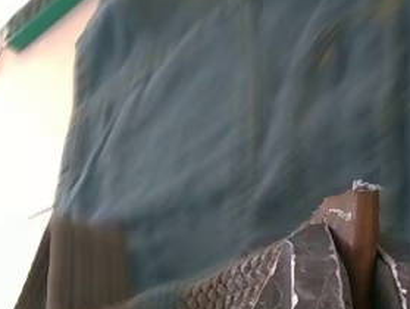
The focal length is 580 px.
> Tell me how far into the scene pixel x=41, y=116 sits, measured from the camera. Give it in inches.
18in
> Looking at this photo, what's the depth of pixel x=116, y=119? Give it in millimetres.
349mm
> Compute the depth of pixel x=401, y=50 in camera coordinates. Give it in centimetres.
19cm
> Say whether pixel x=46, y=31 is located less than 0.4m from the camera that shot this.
No
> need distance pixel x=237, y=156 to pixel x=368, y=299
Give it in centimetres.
16cm
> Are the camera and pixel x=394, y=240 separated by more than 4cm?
Yes
